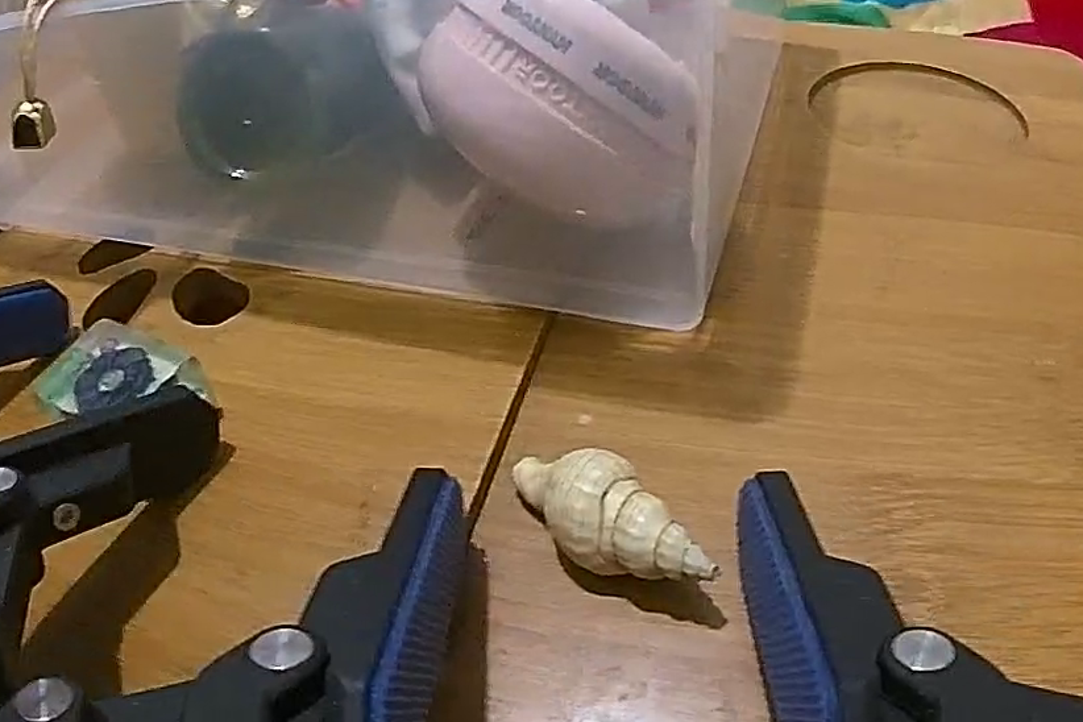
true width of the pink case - 5 cm.
